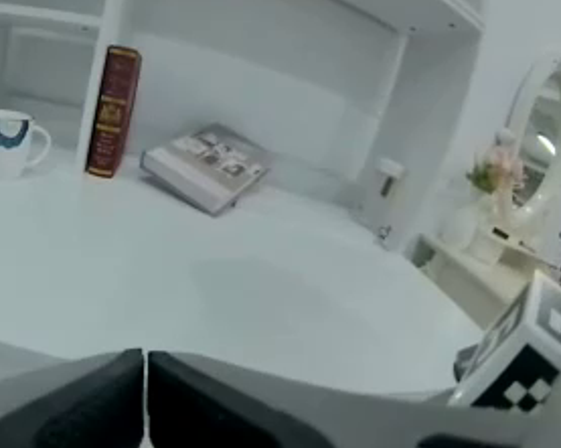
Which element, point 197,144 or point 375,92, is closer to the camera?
point 197,144

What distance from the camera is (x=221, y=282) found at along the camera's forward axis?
340 millimetres

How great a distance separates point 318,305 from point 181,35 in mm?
619

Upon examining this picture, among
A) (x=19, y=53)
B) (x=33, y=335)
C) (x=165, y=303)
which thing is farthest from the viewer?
(x=19, y=53)

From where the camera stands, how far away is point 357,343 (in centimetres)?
34.9

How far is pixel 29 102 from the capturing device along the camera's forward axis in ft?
1.672

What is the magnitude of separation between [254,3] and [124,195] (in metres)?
0.549

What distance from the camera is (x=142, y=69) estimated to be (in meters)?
0.599

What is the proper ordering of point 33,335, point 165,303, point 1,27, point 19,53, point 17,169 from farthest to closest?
point 19,53
point 1,27
point 17,169
point 165,303
point 33,335

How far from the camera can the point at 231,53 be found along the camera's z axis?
662 mm

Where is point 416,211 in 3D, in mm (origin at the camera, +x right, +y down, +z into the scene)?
(310, -24, 740)

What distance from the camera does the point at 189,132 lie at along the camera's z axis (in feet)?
2.303

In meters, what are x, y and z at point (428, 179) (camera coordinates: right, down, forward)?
(0.336, -0.093, 0.724)

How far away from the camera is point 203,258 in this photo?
370 mm

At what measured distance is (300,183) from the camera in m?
0.866

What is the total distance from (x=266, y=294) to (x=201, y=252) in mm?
97

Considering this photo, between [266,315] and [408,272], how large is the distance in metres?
0.425

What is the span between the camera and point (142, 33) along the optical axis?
56.5 centimetres

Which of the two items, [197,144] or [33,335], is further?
[197,144]

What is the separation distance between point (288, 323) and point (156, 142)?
1.819 feet

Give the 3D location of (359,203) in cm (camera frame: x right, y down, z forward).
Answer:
(23.1, -5.7, 95.3)

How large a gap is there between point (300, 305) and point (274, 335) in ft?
0.259
